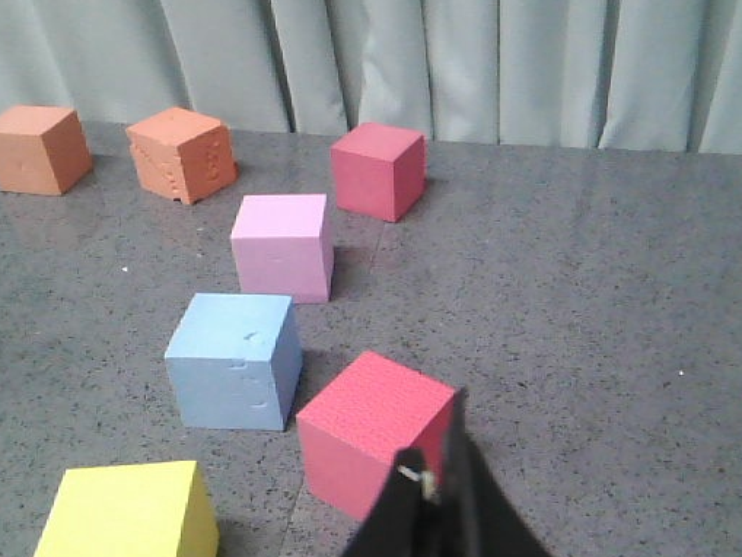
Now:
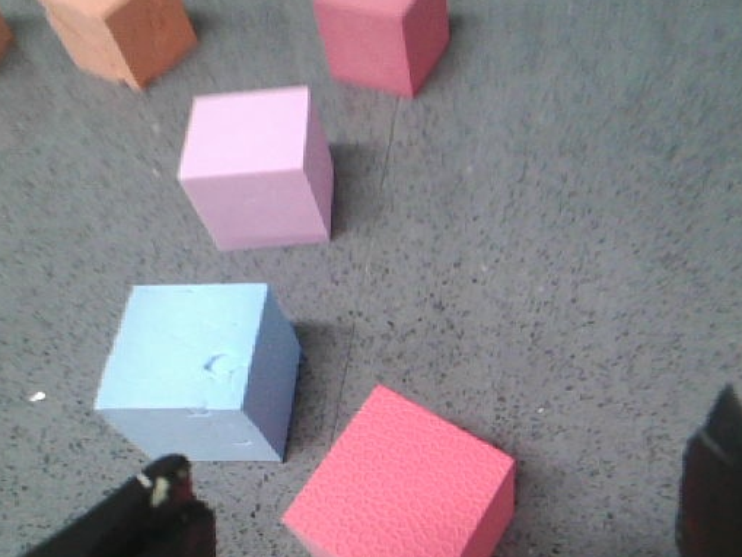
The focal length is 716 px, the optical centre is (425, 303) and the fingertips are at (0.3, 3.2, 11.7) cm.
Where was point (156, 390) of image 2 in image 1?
[209, 348]
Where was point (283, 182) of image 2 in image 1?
[303, 248]
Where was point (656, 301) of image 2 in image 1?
[562, 349]
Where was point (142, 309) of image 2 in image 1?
[201, 306]
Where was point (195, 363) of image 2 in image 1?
[238, 335]
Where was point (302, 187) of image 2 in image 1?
[316, 253]
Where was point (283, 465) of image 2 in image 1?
[284, 434]
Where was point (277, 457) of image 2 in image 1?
[281, 425]
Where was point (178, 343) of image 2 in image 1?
[227, 324]
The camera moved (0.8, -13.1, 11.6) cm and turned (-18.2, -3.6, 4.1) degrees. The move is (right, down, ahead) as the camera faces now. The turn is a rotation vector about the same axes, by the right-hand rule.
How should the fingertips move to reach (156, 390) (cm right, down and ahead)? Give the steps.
In image 1: (209, 348)
Lens distortion: small
Without the rotation = (209, 348) rotated by (18.2, 3.6, -4.1) degrees = (248, 132)
Shift in y = 132 − 390 = -258 px
Pixels from centre = 132 − 303 = -171 px
Depth = (focal length × move down − pixels from centre × move ahead) / shift = (716 × (-13.1) − (-171) × 11.6) / (-258) = (-9379.6 − (-1983.6)) / (-258) = -7396 / (-258) = 28.7 cm
Right of the camera = (x − centre x) × depth / focal length = (156 − 425) × 28.7 / 716 = -10.8 cm
Down from the camera = (y − centre y) × depth / focal length = (390 − 303) × 28.7 / 716 = 3.5 cm
Offset = (right, down, depth) − fingertips = (-10.8, 3.5, 28.7) − (0.3, 3.2, 11.7) = (-11.1, 0.3, 17.0) cm
Is that point where the fingertips would close? no
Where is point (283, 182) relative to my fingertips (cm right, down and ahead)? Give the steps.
In image 1: (303, 248)
Lens distortion: small
Without the rotation = (303, 248) rotated by (18.2, 3.6, -4.1) degrees = (329, 15)
Shift in y = 15 − 182 = -167 px
Pixels from centre = 15 − 303 = -288 px
Depth = (focal length × move down − pixels from centre × move ahead) / shift = (716 × (-13.1) − (-288) × 11.6) / (-167) = (-9379.6 − (-3340.8)) / (-167) = -6038.8 / (-167) = 36.2 cm
Right of the camera = (x − centre x) × depth / focal length = (283 − 425) × 36.2 / 716 = -7.2 cm
Down from the camera = (y − centre y) × depth / focal length = (182 − 303) × 36.2 / 716 = -6.1 cm
Offset = (right, down, depth) − fingertips = (-7.2, -6.1, 36.2) − (0.3, 3.2, 11.7) = (-7.5, -9.3, 24.5) cm
Is that point where the fingertips would close? no
